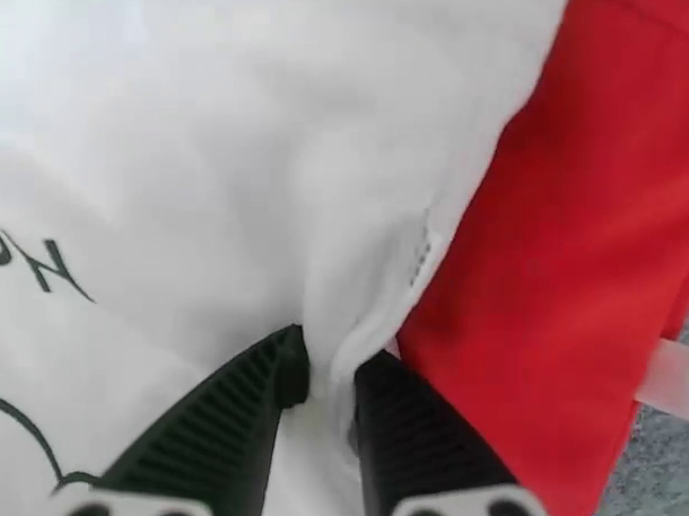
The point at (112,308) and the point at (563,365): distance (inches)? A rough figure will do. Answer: 5 in
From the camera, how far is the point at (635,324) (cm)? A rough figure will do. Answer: 14 cm
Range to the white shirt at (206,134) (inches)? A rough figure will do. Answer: 5 in
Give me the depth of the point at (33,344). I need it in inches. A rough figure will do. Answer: 5 in
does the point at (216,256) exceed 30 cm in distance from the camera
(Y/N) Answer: N
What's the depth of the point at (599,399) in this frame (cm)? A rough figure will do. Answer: 15 cm
